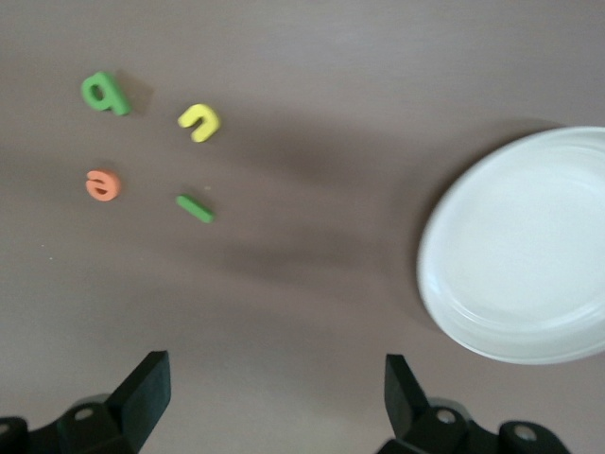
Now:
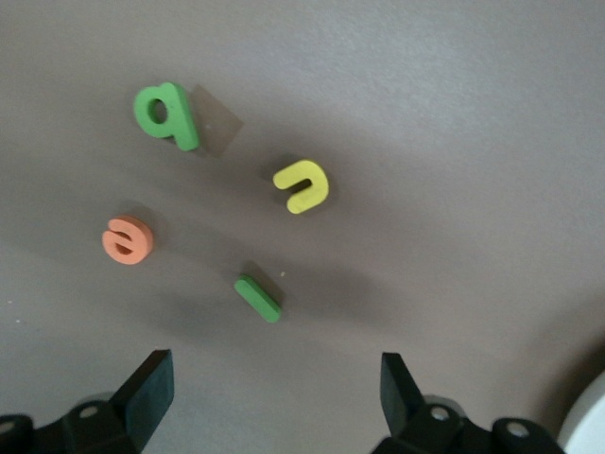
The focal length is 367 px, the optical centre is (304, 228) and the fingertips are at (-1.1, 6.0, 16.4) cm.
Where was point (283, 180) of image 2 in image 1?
[185, 121]
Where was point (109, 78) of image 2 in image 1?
[62, 77]
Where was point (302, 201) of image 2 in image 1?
[202, 132]
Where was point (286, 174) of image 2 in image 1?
[186, 116]
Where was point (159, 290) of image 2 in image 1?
[132, 216]
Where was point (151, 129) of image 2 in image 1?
[96, 105]
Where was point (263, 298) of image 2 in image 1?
[199, 207]
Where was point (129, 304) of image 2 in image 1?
[116, 229]
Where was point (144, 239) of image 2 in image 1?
[112, 181]
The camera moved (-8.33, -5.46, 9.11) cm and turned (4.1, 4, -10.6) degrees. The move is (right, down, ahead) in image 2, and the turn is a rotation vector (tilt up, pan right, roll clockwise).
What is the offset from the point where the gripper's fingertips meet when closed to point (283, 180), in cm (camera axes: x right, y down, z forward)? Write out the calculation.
Same point in image 1: (185, 121)
Lens distortion: small
Without the rotation = (185, 121) rotated by (-4.1, -4, 10.6) degrees = (179, 124)
Parallax in x = 179 - 283 = -104 px
Pixels from centre = 179 - 304 = -125 px
Depth = (focal length * move right - pixels from centre * move ahead) / parallax = (367 * (-8.33) - (-125) * 9.11) / (-104) = (-3057.11 - (-1138.75)) / (-104) = -1918.36 / (-104) = 18.4 cm
Right of the camera = (x - centre x) * depth / focal length = (283 - 304) * 18.4 / 367 = -1.1 cm
Down from the camera = (y - centre y) * depth / focal length = (180 - 228) * 18.4 / 367 = -2.4 cm
From the fingertips = (right, down, depth) - fingertips = (-1.1, -2.4, 18.4) - (-1.1, 6.0, 16.4) = (0.0, -8.4, 2.0) cm
Would closing now pinch that exact spot? no
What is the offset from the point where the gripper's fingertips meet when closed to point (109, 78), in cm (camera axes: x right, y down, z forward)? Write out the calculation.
Same point in image 1: (62, 77)
Lens distortion: small
Without the rotation = (62, 77) rotated by (-4.1, -4, 10.6) degrees = (63, 56)
Parallax in x = 63 - 109 = -46 px
Pixels from centre = 63 - 304 = -241 px
Depth = (focal length * move right - pixels from centre * move ahead) / parallax = (367 * (-8.33) - (-241) * 9.11) / (-46) = (-3057.11 - (-2195.51)) / (-46) = -861.6 / (-46) = 18.7 cm
Right of the camera: about -10.1 cm
Down from the camera: about -7.7 cm
From the fingertips = (right, down, depth) - fingertips = (-10.1, -7.7, 18.7) - (-1.1, 6.0, 16.4) = (-9.0, -13.7, 2.3) cm
Would closing now pinch that exact spot? no
